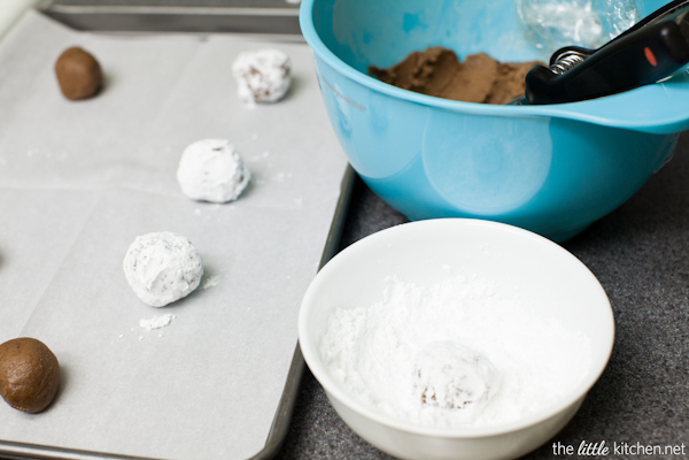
Q1. Does the powdered sugar coated dough ball at column 162, row 268 measure wider than 6 centimeters across?
A1. no

Q2. How far is the brown cookie dough ball at column 78, row 74 from me, looking through this camera? [cm]
A2. 53.7

Q3. With the gripper opened to 5.8 centimeters, will the brown cookie dough ball at column 78, row 74 fit between the fingers?
A3. yes

